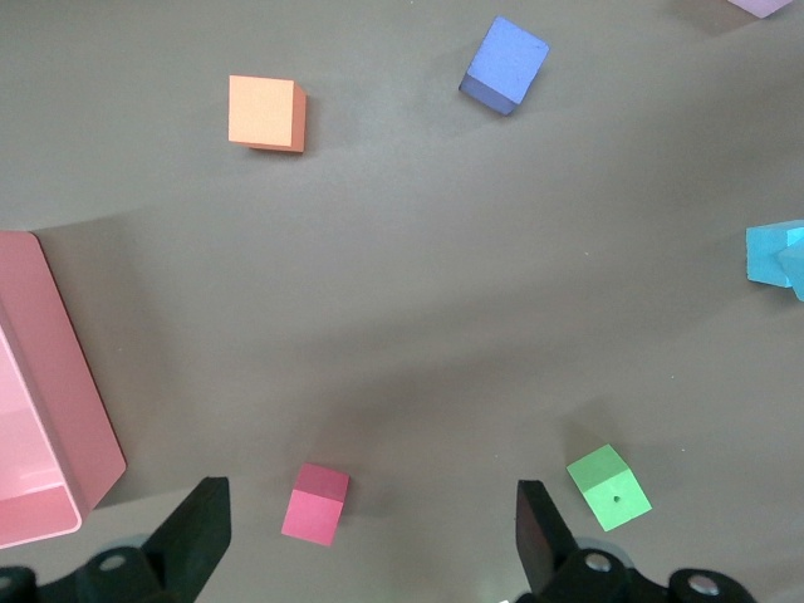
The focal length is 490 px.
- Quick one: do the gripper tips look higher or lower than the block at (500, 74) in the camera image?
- The gripper tips are lower in the camera image.
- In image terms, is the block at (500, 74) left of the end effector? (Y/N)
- N
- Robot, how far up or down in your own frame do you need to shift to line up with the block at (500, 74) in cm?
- The gripper's vertical error to the block at (500, 74), expressed in its own frame, is 25.4 centimeters up.
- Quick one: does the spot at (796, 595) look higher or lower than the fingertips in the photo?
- The spot at (796, 595) is lower in the photo.
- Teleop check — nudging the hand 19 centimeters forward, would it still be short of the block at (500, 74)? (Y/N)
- Y
